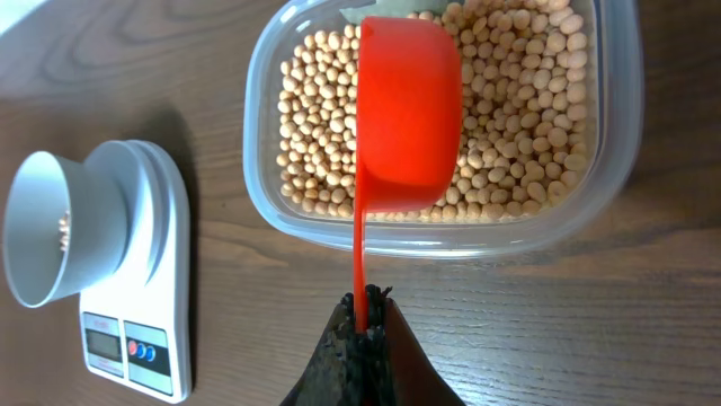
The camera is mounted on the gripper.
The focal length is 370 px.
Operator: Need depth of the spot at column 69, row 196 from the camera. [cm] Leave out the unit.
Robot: 25.4
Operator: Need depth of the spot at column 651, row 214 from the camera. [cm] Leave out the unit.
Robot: 16.1
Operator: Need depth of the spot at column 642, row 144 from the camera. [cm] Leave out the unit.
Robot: 16.4
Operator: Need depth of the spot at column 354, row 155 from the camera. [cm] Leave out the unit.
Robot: 17.7
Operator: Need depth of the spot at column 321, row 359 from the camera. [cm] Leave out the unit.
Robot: 7.1
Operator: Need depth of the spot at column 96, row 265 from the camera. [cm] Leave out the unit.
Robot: 27.6
